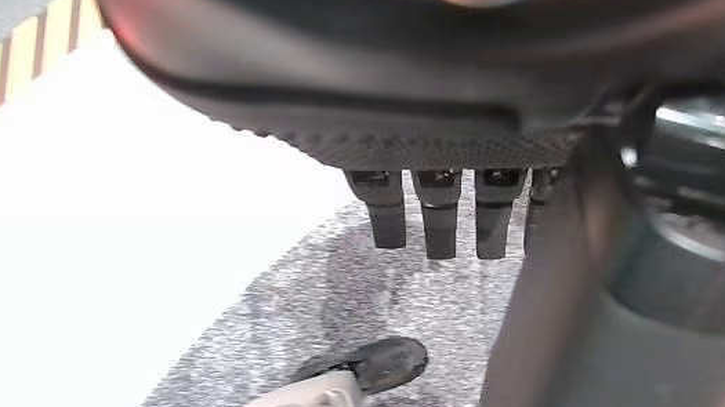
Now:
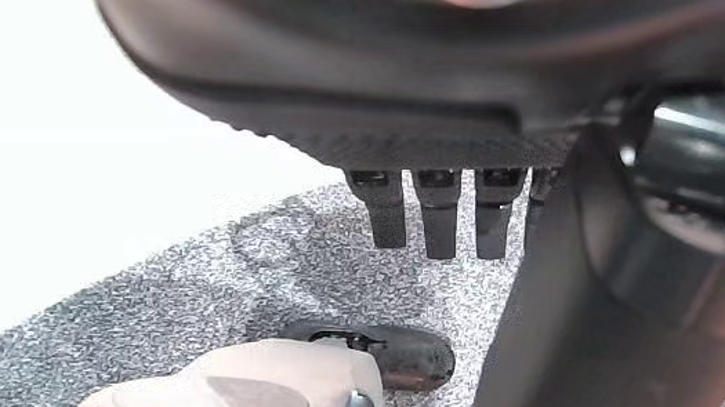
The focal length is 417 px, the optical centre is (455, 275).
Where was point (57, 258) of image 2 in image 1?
[103, 400]
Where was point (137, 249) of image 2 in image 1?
[157, 369]
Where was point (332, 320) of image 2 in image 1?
[321, 362]
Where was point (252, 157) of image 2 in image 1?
[210, 267]
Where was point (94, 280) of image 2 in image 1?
[136, 405]
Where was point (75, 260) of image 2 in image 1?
[116, 396]
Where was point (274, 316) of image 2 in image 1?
[277, 376]
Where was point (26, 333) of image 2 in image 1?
out of view
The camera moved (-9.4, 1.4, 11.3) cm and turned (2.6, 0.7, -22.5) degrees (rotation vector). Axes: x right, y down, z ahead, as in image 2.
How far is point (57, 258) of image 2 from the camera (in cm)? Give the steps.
In image 1: (103, 400)
Lens distortion: small
Without the rotation = (103, 400) rotated by (-2.6, -0.7, 22.5) degrees = (67, 273)
Parallax in y = 273 - 258 = 15 px
Pixels from centre = 273 - 275 = -2 px
Depth = (focal length · move down - pixels from centre · move ahead) / parallax = (417 · 1.4 - (-2) · 11.3) / 15 = (583.8 - (-22.6)) / 15 = 606.4 / 15 = 40.4 cm
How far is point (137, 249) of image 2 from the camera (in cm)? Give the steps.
In image 1: (157, 369)
Lens distortion: small
Without the rotation = (157, 369) rotated by (-2.6, -0.7, 22.5) degrees = (131, 265)
Parallax in y = 265 - 249 = 16 px
Pixels from centre = 265 - 275 = -10 px
Depth = (focal length · move down - pixels from centre · move ahead) / parallax = (417 · 1.4 - (-10) · 11.3) / 16 = (583.8 - (-113)) / 16 = 696.8 / 16 = 43.5 cm
